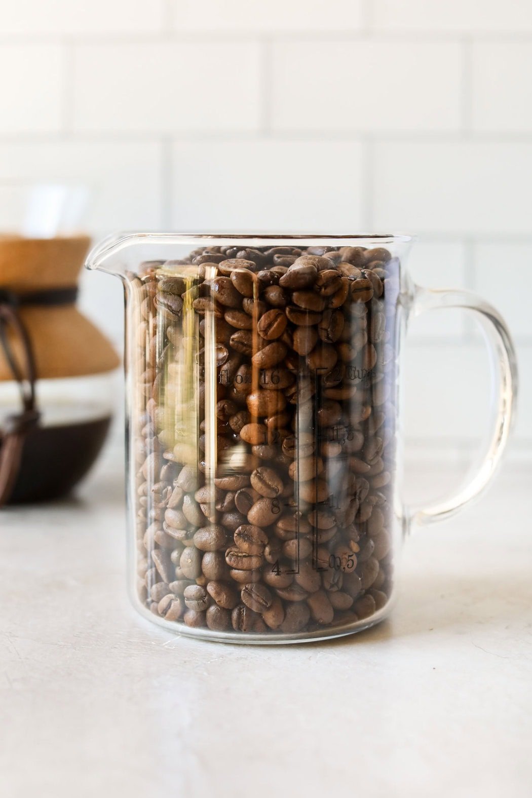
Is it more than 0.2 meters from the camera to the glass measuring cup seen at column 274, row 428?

Yep.

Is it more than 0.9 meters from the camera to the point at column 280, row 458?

Nope.

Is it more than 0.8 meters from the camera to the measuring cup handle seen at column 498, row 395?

Nope.

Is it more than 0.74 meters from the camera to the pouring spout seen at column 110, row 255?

Nope.

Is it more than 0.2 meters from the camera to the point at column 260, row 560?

Yep.

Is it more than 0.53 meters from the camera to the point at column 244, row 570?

Nope.

